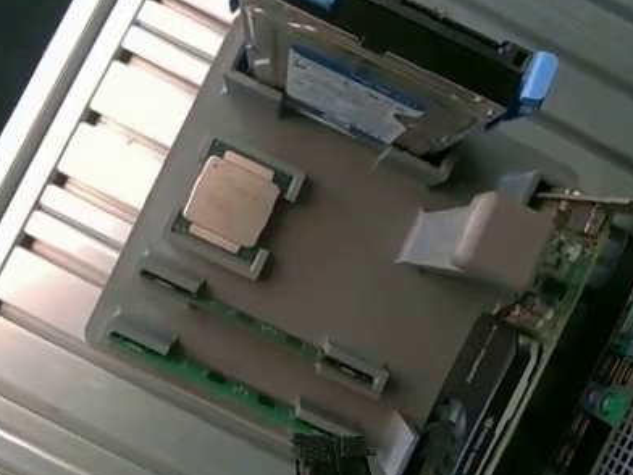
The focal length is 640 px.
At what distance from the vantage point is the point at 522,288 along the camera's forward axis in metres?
0.225

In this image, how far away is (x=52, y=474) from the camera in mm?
356

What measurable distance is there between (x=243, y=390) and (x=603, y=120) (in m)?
0.259

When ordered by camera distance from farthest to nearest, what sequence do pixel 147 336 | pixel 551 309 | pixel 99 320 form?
pixel 99 320 > pixel 147 336 > pixel 551 309

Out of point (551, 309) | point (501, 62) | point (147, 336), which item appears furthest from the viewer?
point (147, 336)

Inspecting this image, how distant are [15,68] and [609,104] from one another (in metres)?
1.121

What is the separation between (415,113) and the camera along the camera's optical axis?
25.9 centimetres

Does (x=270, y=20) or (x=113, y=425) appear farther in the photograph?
(x=113, y=425)

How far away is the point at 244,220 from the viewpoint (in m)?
0.342

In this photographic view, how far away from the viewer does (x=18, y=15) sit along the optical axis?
118.1cm

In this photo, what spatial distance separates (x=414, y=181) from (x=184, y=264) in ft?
0.448

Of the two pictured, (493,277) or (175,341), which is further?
(175,341)

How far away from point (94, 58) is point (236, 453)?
0.239 meters

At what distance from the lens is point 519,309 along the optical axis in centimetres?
31.2

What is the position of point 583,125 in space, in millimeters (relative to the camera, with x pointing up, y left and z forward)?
(66, -157, 374)

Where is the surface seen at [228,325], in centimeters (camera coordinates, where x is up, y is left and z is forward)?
(-4.9, 4.9, 35.4)

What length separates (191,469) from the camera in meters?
0.359

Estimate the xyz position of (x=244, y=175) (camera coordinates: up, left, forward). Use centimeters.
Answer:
(3.4, 3.9, 34.2)

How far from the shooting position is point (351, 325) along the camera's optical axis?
1.174 feet

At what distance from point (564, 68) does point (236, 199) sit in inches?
8.16

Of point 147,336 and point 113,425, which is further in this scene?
point 113,425

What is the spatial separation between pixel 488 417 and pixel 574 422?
0.089 meters

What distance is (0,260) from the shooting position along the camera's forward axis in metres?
0.355
